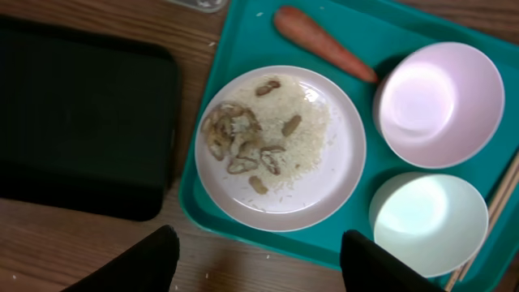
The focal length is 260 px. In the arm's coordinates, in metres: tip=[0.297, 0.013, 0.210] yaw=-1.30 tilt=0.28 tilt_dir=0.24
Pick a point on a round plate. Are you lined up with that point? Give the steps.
Round plate: at (293, 208)
Going straight down, the gripper lands at: (258, 146)
Offset right in the image ≈ 0.043 m
Offset up in the image ≈ -0.079 m
Image right, in the arm's axes = (cos(yaw), sin(yaw)) = (cos(-1.30), sin(-1.30)) = (0.267, -0.964)
Image up, in the arm's axes = (-sin(yaw), cos(yaw)) = (0.964, 0.267)
Move = offset right × image right + offset up × image up = 0.043 × (0.267, -0.964) + (-0.079) × (0.964, 0.267) = (-0.065, -0.063) m
Goal = tip + move = (0.297, 0.013) + (-0.065, -0.063) = (0.232, -0.050) m
Distance to move = √((-0.065)² + (-0.063)²) = 0.091 m
Lined up (within 0.02 m)? 0.091 ≥ 0.02, so no
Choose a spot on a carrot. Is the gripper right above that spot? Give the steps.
Carrot: at (298, 27)
Going straight down, the gripper lands at: (258, 146)
Offset right in the image ≈ 0.038 m
Offset up in the image ≈ 0.118 m
Image right, in the arm's axes = (cos(yaw), sin(yaw)) = (cos(-1.30), sin(-1.30)) = (0.267, -0.964)
Image up, in the arm's axes = (-sin(yaw), cos(yaw)) = (0.964, 0.267)
Move = offset right × image right + offset up × image up = 0.038 × (0.267, -0.964) + 0.118 × (0.964, 0.267) = (0.124, -0.005) m
Goal = tip + move = (0.297, 0.013) + (0.124, -0.005) = (0.421, 0.008) m
Distance to move = √(0.124² + (-0.005)²) = 0.124 m
Lined up (within 0.02 m)? 0.124 ≥ 0.02, so no
